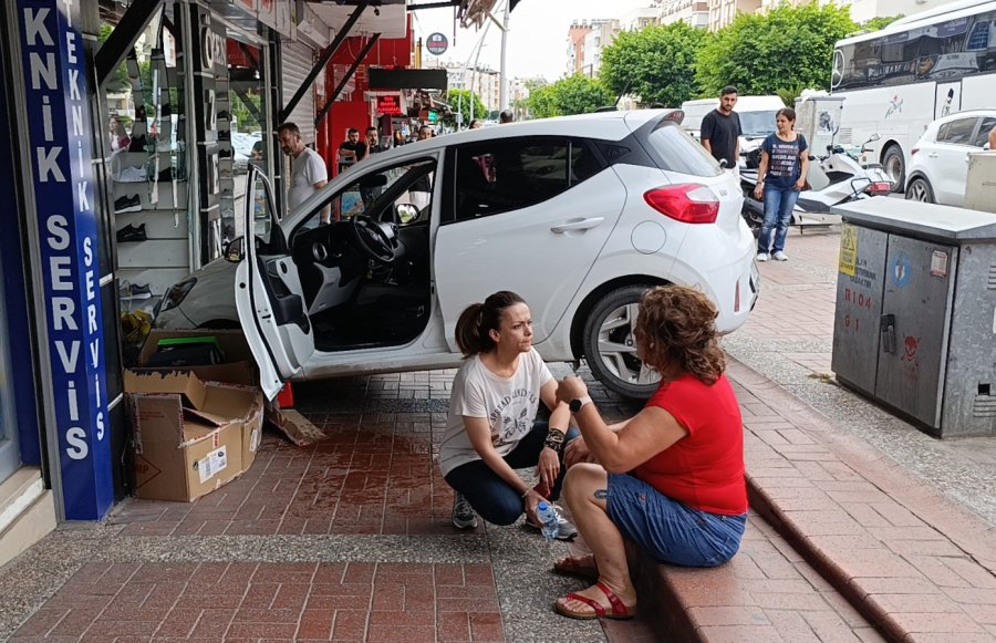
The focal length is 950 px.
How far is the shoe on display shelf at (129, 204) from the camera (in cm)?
850.8
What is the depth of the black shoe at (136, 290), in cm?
855.1
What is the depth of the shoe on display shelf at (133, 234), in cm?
858.6
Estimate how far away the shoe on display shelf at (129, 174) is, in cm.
843.0
